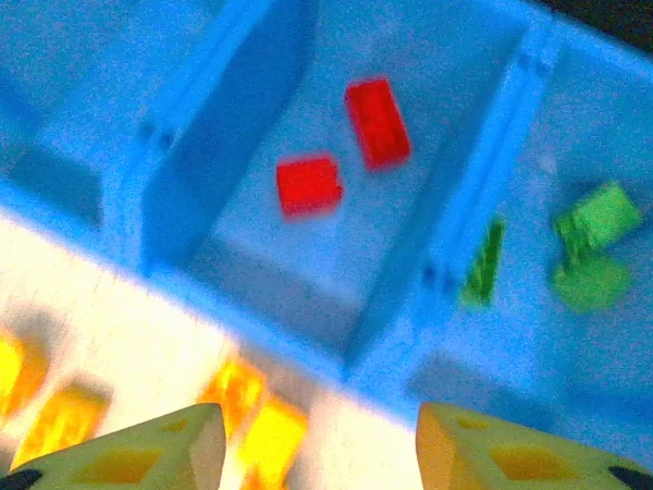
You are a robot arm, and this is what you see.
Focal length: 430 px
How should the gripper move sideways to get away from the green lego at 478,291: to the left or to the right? left
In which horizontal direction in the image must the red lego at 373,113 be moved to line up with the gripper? left
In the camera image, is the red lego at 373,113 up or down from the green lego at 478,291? up
